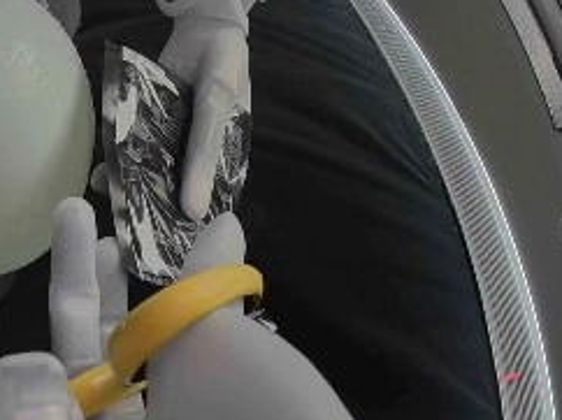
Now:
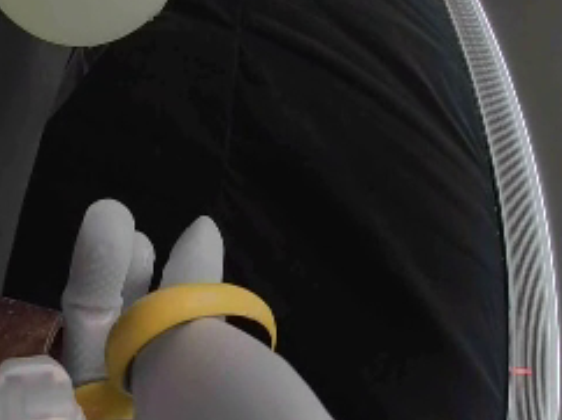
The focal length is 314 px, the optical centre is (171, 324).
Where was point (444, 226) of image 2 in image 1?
[408, 267]
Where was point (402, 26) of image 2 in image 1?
[338, 80]
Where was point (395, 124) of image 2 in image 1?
[345, 183]
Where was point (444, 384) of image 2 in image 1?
out of view
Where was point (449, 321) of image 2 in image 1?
[428, 359]
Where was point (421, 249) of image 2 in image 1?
[388, 300]
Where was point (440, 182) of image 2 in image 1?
[396, 224]
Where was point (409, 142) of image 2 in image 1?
[361, 197]
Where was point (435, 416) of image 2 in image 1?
out of view
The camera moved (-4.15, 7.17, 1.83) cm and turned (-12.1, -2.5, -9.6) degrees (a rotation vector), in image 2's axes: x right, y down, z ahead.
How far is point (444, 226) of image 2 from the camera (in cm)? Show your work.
In image 1: (408, 267)
Lens distortion: too large to triangulate
Estimated depth ≈ 82.7 cm
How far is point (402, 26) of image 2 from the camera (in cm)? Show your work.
In image 1: (338, 80)
Lens distortion: too large to triangulate
Estimated depth ≈ 91.1 cm
